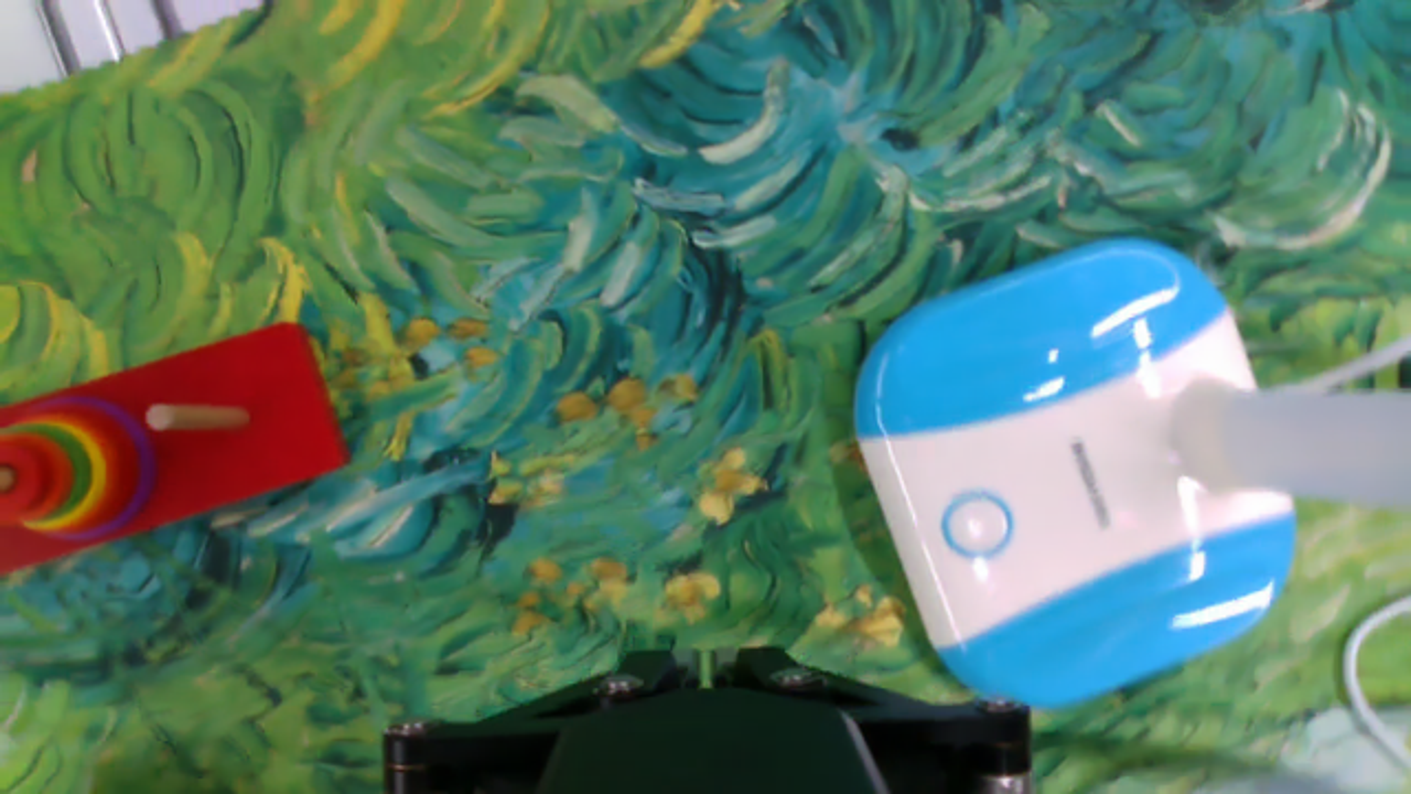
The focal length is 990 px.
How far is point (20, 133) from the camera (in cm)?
37.4
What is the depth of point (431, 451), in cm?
39.4
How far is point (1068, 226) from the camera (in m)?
0.416
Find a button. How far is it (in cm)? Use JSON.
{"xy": [977, 521], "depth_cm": 38.6}
